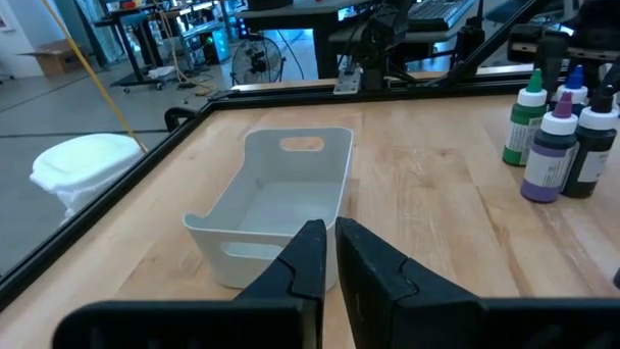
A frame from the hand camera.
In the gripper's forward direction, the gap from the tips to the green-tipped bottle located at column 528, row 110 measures 11.5 inches.
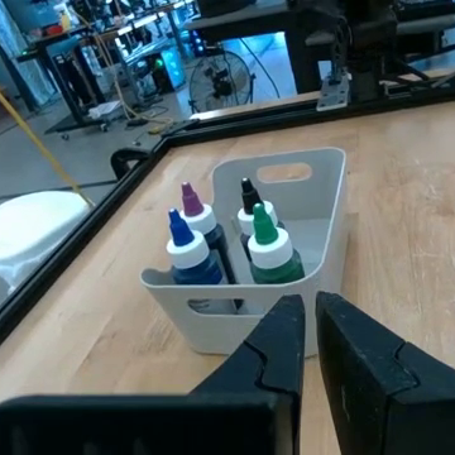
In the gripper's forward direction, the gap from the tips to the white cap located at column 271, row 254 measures 5.6 inches.
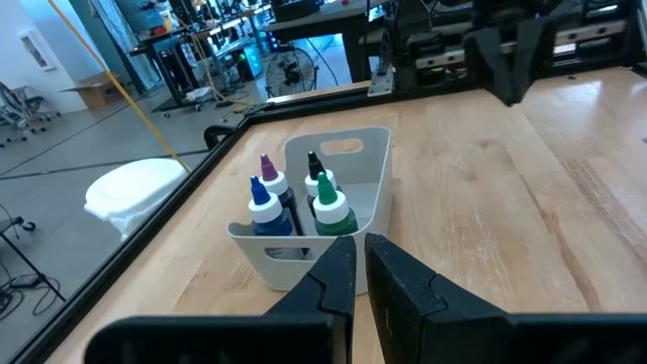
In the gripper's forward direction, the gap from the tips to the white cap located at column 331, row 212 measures 5.6 inches.
